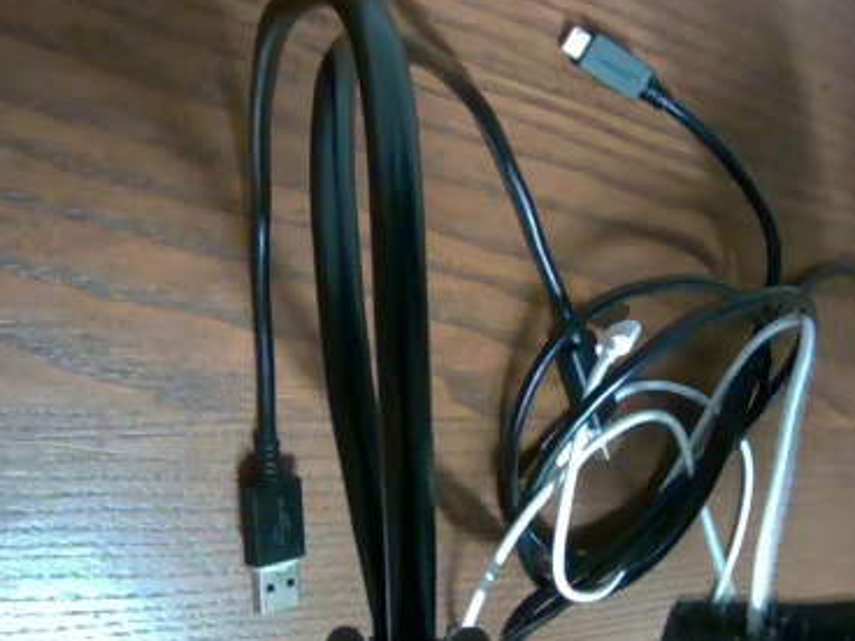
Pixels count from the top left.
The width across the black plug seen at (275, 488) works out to 1.5 cm.
